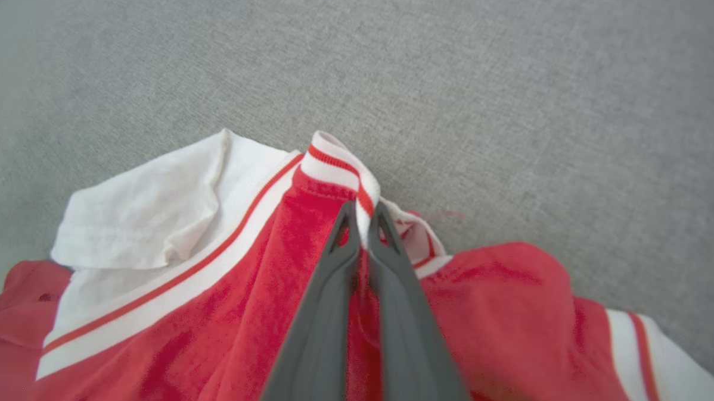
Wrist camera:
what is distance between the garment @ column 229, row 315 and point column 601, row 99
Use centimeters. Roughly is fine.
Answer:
19 cm
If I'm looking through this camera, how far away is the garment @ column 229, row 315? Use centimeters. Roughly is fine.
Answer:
13 cm
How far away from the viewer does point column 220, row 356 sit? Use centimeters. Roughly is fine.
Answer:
12 cm
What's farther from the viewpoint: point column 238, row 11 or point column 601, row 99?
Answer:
point column 238, row 11
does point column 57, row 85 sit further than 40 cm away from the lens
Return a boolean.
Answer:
false
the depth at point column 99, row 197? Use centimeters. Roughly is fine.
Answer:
13 cm
